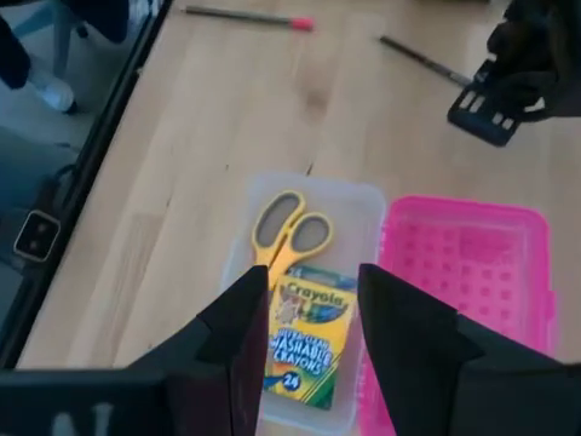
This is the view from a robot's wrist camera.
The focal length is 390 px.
> What distance is the spot at pixel (145,89) from the camera at in cm? No need to be exact. Format: JSON
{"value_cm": 47}
> Which one is closer to the lens, the spot at pixel (349,353) or the spot at pixel (82,188), in this image? Format: JSON
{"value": "spot at pixel (349,353)"}
> How far back from the lens is the spot at pixel (561,44) in cm? No need to be exact. Format: JSON
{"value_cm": 24}
> I want to know how far the spot at pixel (247,362) is from the camera. In cm, please. No need to be exact. Format: JSON
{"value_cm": 7}
> If you stretched a string from the spot at pixel (82,188) straight to the spot at pixel (247,362), how long would it be in cm? No need to be exact. Format: JSON
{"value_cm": 43}
